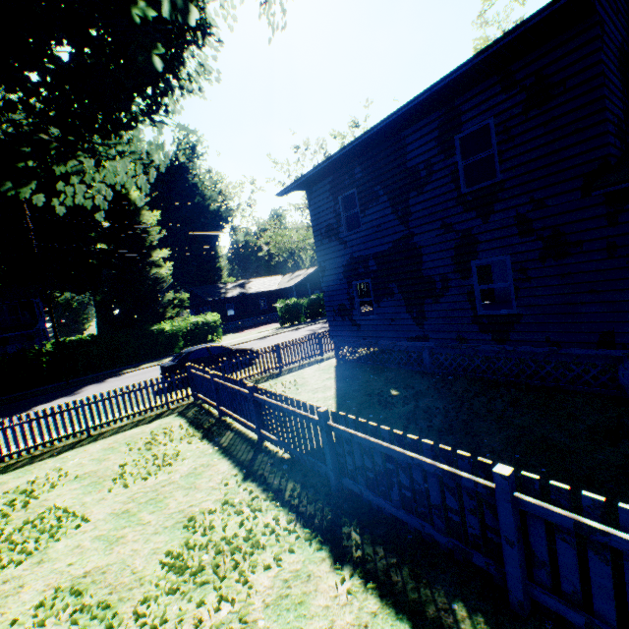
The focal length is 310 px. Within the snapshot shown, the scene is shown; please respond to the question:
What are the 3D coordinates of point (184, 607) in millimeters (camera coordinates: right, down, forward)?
(-1588, 3576, 3834)

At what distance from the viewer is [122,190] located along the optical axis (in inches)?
1174

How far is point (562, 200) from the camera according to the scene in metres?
7.21

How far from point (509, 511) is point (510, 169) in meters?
7.99

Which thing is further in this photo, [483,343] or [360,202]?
[360,202]

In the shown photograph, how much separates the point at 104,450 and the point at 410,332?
33.7ft

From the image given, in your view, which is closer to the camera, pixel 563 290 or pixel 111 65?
pixel 563 290

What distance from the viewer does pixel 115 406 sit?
1329 cm

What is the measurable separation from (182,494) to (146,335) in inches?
908

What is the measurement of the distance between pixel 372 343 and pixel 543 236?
6.92 metres

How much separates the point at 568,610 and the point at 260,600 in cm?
316

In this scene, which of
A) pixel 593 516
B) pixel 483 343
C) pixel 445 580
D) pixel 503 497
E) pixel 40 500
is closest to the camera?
pixel 593 516

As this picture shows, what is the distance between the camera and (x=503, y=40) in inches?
257

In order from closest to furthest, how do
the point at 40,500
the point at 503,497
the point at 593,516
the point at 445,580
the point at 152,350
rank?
1. the point at 593,516
2. the point at 503,497
3. the point at 445,580
4. the point at 40,500
5. the point at 152,350

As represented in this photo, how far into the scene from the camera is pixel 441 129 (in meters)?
9.07

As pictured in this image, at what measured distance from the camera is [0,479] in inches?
329

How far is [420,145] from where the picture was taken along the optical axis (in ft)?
31.8

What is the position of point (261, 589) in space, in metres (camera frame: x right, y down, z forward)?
(-0.65, 3.41, 3.90)

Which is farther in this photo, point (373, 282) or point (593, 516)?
point (373, 282)

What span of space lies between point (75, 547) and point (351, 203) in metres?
12.6

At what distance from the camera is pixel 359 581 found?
379 centimetres

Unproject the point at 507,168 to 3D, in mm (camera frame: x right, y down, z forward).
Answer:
(4884, -3691, 7953)

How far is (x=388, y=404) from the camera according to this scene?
8.85 metres
